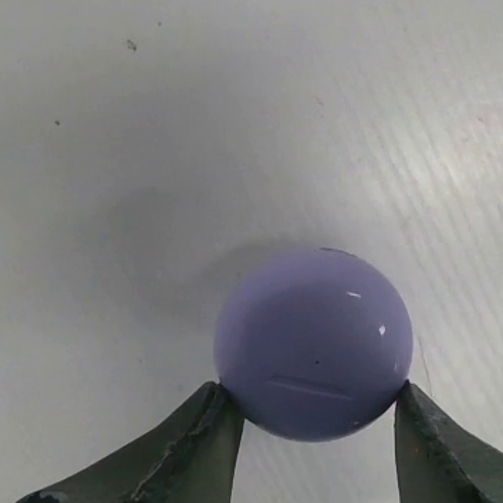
Grasp planning: width of the lilac charging case? -> Around 4.7cm
From this vantage point, how far off is the lilac charging case? -> Around 12.7cm
